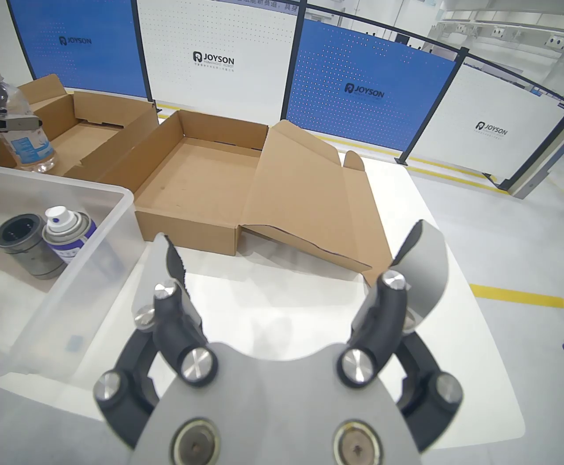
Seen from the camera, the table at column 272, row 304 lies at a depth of 27.9 cm.
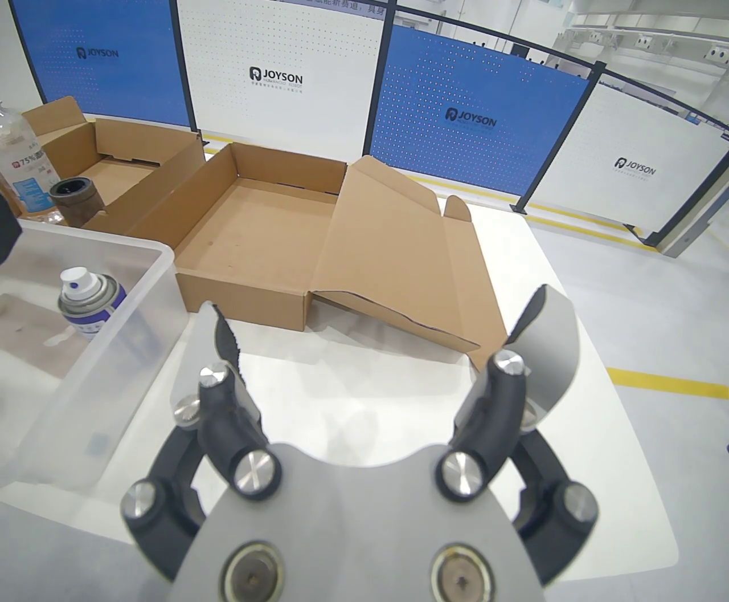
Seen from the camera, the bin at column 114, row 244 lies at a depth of 23.8 cm.
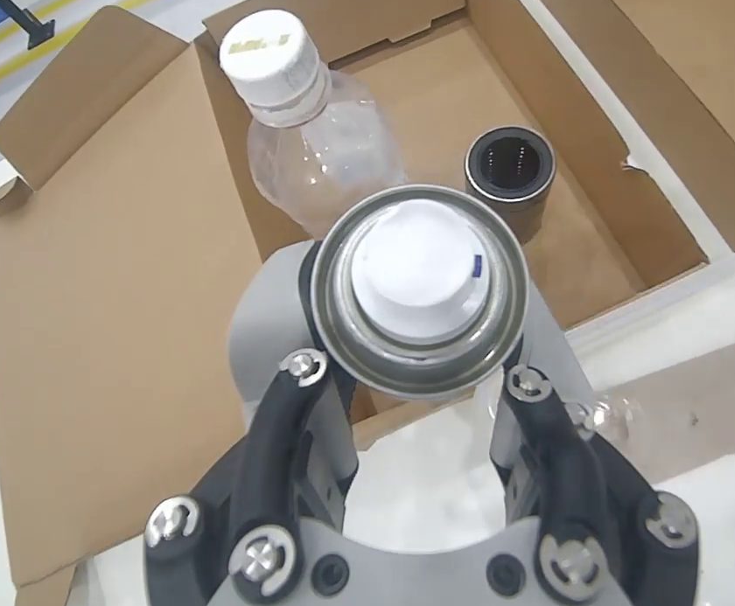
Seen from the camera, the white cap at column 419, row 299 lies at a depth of 8.3 cm.
